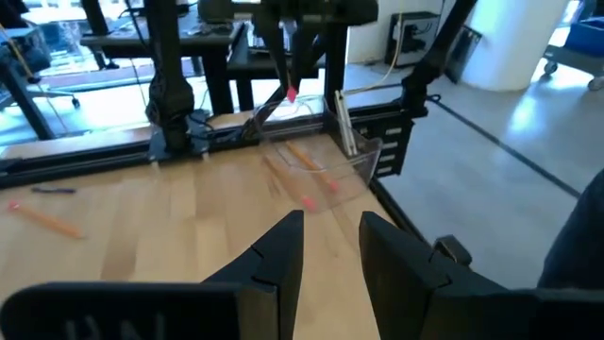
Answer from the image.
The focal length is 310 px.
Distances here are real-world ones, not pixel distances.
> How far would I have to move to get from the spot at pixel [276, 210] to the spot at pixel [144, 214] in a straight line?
23.8 cm.
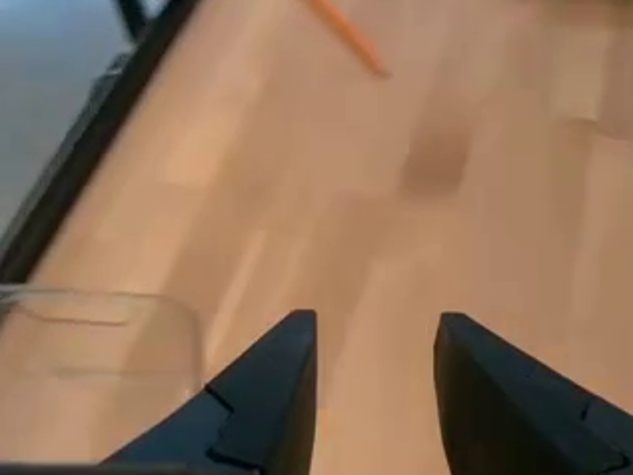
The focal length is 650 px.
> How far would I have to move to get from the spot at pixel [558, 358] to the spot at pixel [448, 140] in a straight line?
19.6 cm.
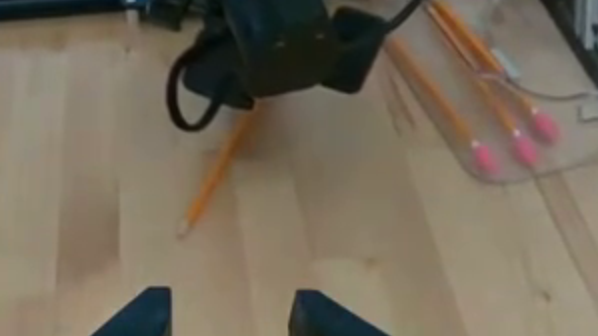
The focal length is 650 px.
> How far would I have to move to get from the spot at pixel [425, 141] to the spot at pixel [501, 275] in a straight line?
13.1 cm.
